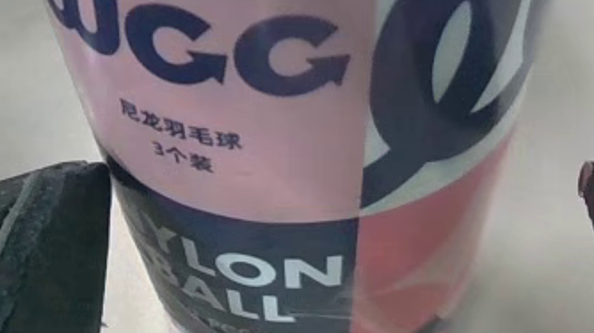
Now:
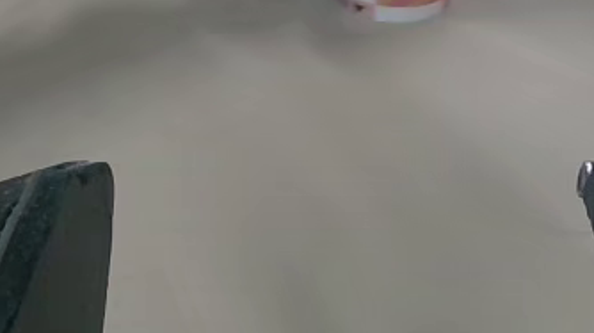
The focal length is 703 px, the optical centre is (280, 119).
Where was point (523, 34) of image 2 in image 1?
out of view
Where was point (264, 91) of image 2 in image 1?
out of view
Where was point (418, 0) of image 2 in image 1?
out of view
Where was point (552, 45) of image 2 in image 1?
out of view
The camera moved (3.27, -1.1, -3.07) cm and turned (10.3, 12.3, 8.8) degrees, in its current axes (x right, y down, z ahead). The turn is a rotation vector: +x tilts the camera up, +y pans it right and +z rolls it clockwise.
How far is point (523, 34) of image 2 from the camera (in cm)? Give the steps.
Match in image 1: out of view, so can't triangulate
Estimated depth ≈ 32.8 cm
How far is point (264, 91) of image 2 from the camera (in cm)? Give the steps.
Match in image 1: out of view, so can't triangulate
Estimated depth ≈ 29.9 cm
